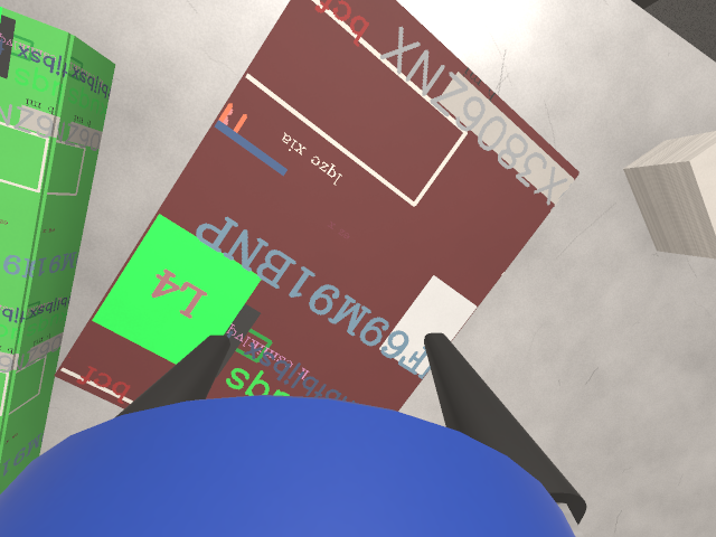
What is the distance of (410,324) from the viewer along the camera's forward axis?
0.14m

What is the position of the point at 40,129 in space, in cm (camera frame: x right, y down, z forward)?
(-10.0, -4.4, 10.0)

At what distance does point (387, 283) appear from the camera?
0.13 metres

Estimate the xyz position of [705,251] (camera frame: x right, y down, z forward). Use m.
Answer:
(0.153, -0.008, 0.139)

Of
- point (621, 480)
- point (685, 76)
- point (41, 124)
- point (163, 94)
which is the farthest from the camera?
point (621, 480)

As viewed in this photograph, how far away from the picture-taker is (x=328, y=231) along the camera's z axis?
126mm

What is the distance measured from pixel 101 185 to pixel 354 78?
0.349ft

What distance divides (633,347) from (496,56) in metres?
0.17

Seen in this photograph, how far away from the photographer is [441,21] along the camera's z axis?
128 mm

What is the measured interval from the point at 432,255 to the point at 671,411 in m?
0.18

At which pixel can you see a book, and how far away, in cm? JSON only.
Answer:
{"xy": [328, 218], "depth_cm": 12.5}

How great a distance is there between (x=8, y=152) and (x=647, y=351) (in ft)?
0.95

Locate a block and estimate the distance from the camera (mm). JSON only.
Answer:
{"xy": [678, 194], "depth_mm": 135}

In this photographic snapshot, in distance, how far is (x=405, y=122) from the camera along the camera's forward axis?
0.400 feet

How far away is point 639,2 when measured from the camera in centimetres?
49.1

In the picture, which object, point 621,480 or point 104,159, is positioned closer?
point 104,159

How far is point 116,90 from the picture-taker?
0.12m

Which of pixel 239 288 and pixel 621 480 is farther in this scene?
pixel 621 480

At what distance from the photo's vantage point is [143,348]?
126 millimetres
